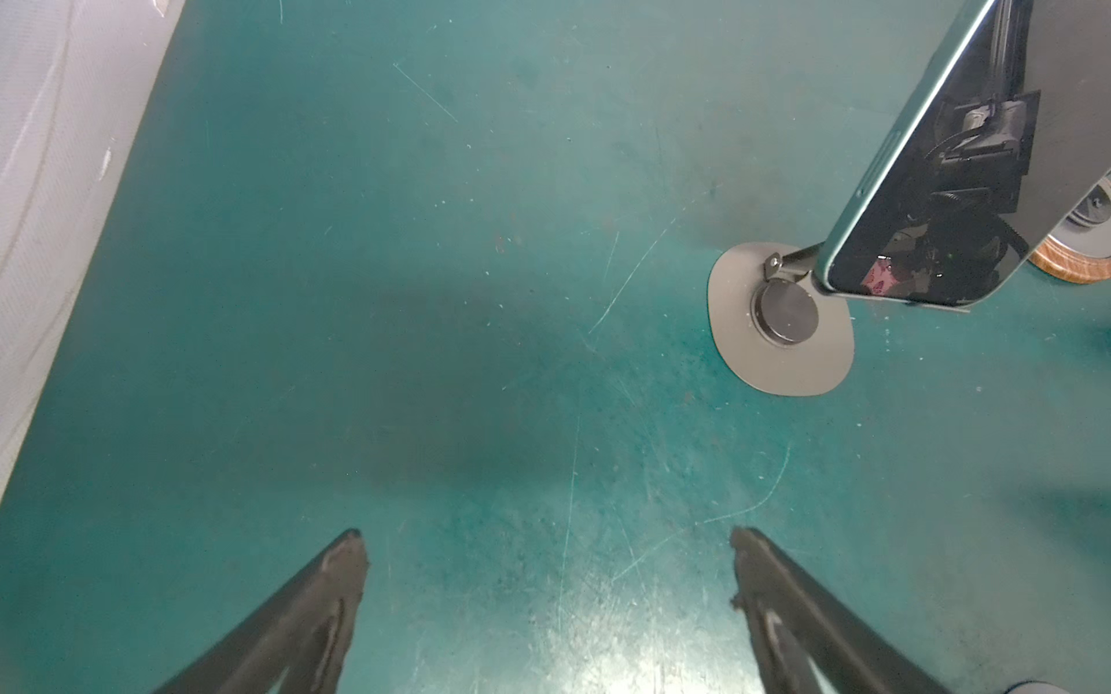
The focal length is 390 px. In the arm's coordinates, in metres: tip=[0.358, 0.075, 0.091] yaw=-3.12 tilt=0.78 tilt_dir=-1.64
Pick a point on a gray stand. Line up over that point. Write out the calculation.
Gray stand: pixel (781, 328)
Going straight down, the gripper lands at: (527, 520)
Offset right in the picture ≈ 0.134 m
Offset up in the picture ≈ 0.086 m
Picture right, in the arm's axes = (cos(yaw), sin(yaw)) = (cos(-3.12), sin(-3.12)) = (-1.000, -0.022)
Picture up, in the arm's axes = (-sin(yaw), cos(yaw)) = (0.022, -1.000)
Move = offset right × picture right + offset up × picture up = 0.134 × (-1.000, -0.022) + 0.086 × (0.022, -1.000) = (-0.132, -0.089) m
Target = tip + move = (0.358, 0.075) + (-0.132, -0.089) = (0.226, -0.014) m
Length of the move = √((-0.132)² + (-0.089)²) = 0.159 m
Lined up before the move (within 0.02 m)? 0.159 ≥ 0.02, so no
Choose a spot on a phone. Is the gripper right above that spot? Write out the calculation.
Phone: pixel (993, 155)
Going straight down, the gripper lands at: (527, 520)
Offset right in the picture ≈ 0.139 m
Offset up in the picture ≈ 0.106 m
Picture right, in the arm's axes = (cos(yaw), sin(yaw)) = (cos(-3.12), sin(-3.12)) = (-1.000, -0.022)
Picture up, in the arm's axes = (-sin(yaw), cos(yaw)) = (0.022, -1.000)
Move = offset right × picture right + offset up × picture up = 0.139 × (-1.000, -0.022) + 0.106 × (0.022, -1.000) = (-0.137, -0.109) m
Target = tip + move = (0.358, 0.075) + (-0.137, -0.109) = (0.221, -0.034) m
Length of the move = √((-0.137)² + (-0.109)²) = 0.175 m
Lined up (within 0.02 m)? 0.175 ≥ 0.02, so no
